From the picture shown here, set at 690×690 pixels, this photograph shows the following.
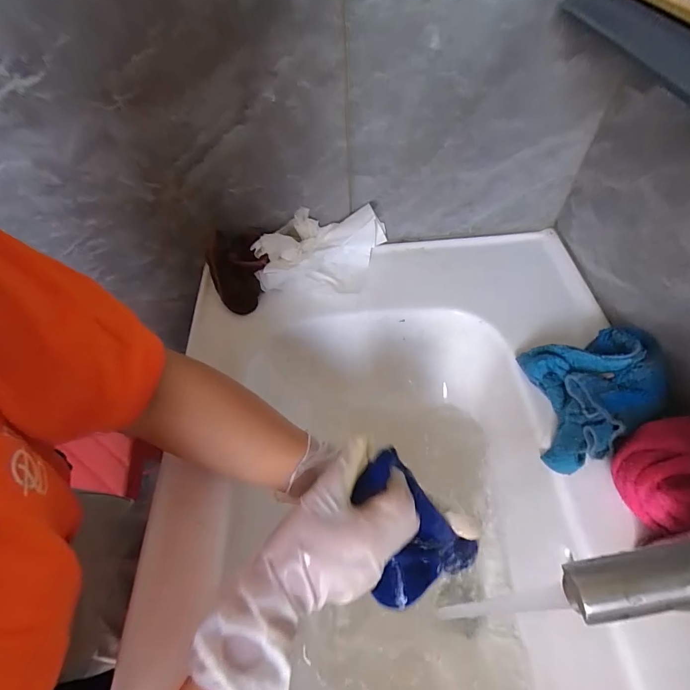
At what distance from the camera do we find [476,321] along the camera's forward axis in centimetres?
46.1

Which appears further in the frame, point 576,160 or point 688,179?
point 576,160

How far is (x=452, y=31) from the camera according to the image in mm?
341

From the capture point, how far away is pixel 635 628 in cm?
33.9

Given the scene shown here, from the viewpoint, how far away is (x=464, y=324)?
18.41 inches

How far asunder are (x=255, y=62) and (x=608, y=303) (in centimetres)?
44.1

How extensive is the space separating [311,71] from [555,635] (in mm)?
591

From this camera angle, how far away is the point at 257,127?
401mm

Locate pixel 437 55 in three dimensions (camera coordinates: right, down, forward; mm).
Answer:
(87, -273, 360)

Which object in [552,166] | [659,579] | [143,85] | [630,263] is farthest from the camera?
[552,166]

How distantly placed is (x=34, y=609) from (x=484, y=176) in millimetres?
542

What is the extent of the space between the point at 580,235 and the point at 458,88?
242mm

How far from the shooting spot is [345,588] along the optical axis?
26.7cm

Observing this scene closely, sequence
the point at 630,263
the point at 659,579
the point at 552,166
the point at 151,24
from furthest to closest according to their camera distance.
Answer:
the point at 552,166, the point at 630,263, the point at 151,24, the point at 659,579

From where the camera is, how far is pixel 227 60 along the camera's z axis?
340 mm

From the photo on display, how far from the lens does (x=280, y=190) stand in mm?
462

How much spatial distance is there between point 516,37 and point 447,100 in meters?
0.07

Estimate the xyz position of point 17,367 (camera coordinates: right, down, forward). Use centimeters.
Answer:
(-17.6, 1.2, 20.5)

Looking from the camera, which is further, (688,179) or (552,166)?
(552,166)

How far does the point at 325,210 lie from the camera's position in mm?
482

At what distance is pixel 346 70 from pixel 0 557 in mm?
437

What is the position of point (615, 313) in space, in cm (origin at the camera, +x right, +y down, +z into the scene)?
(29.8, -3.4, 42.1)
